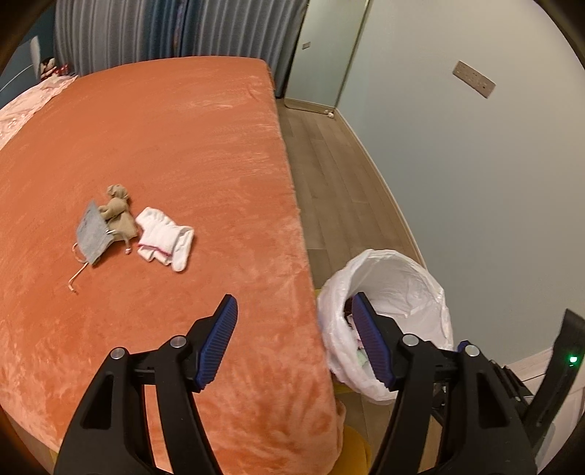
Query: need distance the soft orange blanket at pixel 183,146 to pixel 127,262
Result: 30.2 cm
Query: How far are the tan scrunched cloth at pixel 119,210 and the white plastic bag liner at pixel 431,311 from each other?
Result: 59.4 cm
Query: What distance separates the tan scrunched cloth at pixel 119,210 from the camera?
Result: 29.1 cm
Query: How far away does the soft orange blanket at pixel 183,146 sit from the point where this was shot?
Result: 44.7 cm
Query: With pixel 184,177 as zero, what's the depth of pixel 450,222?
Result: 46.4 cm
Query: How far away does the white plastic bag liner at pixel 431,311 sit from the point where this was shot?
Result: 36.2 cm
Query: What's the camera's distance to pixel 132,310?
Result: 24.3 cm
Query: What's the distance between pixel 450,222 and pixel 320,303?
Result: 88.4 cm
